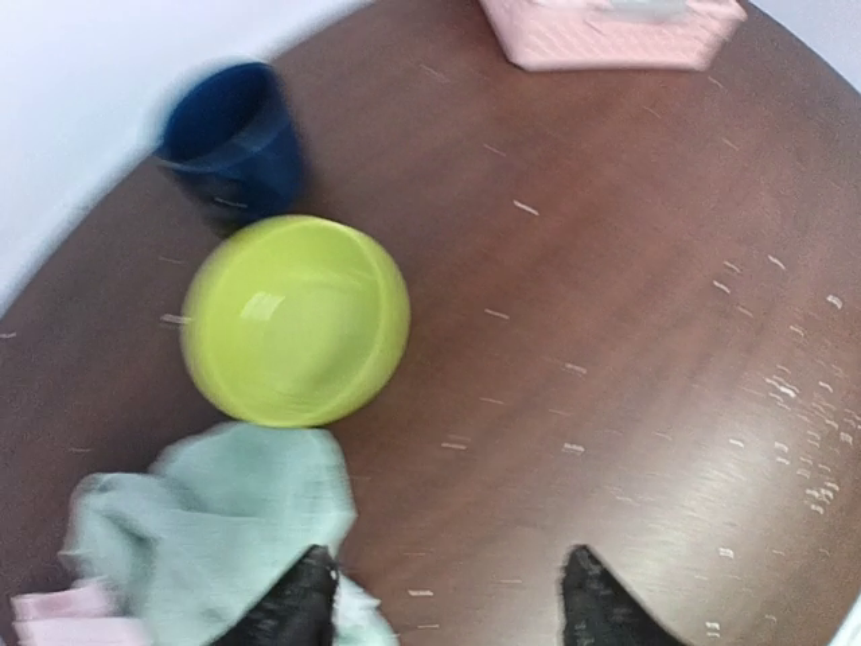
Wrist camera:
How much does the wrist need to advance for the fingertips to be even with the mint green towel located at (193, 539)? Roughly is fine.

0.06 m

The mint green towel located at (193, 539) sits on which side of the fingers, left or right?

left

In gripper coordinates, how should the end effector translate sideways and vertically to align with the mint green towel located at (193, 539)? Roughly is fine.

0.13 m to the left, then 0.08 m down

